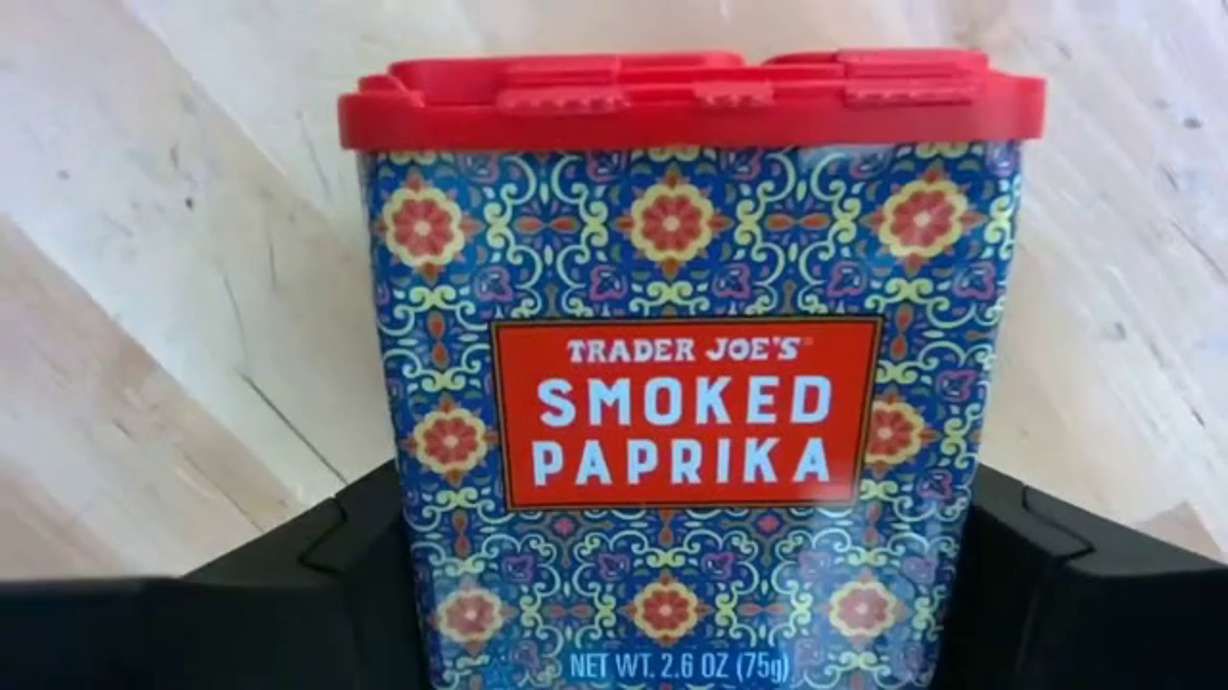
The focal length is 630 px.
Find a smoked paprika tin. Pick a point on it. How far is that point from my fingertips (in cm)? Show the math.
Where the fingertips would meet: at (670, 448), depth ≈ 10.9 cm
Smoked paprika tin: at (693, 232), depth ≈ 5.7 cm
Ahead = object depth - fingertip depth = 5.7 - 10.9 = -5.2 cm
Right of the fingertips ≈ -0.3 cm
Down from the fingertips ≈ -2.8 cm
Straight-line distance = sqrt(ahead^2 + right^2 + down^2) = sqrt((-5.2)^2 + (-0.3)^2 + (-2.8)^2) = 5.9 cm
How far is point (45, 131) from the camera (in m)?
0.107
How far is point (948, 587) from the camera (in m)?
0.069
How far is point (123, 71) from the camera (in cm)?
10.2
